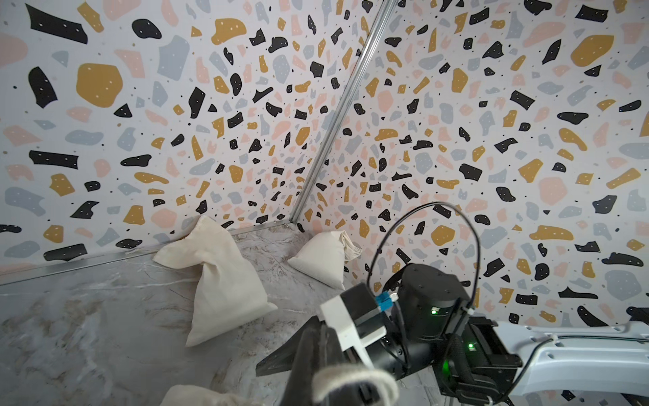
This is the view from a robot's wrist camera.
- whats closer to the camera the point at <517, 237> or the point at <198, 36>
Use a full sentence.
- Measured from the camera, the closer of the point at <517, 237> and the point at <198, 36> is the point at <198, 36>.
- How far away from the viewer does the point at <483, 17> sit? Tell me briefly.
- The point at <483, 17> is at a depth of 59.1 centimetres.
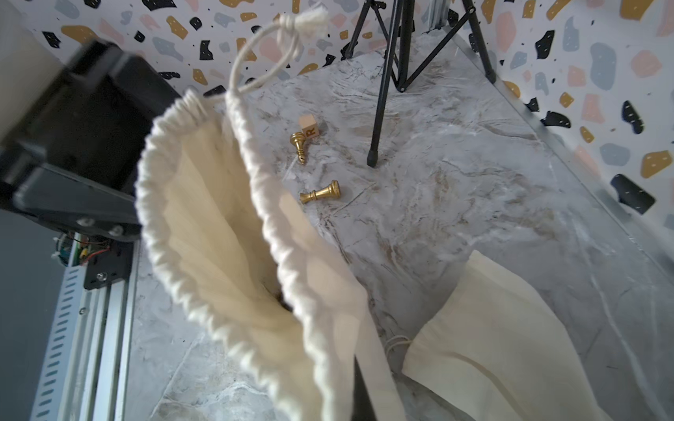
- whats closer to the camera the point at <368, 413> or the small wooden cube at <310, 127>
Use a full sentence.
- Measured from the camera, the closer of the point at <368, 413> and the small wooden cube at <310, 127> is the point at <368, 413>.
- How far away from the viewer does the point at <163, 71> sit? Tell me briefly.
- The point at <163, 71> is at a depth of 59.0 centimetres.
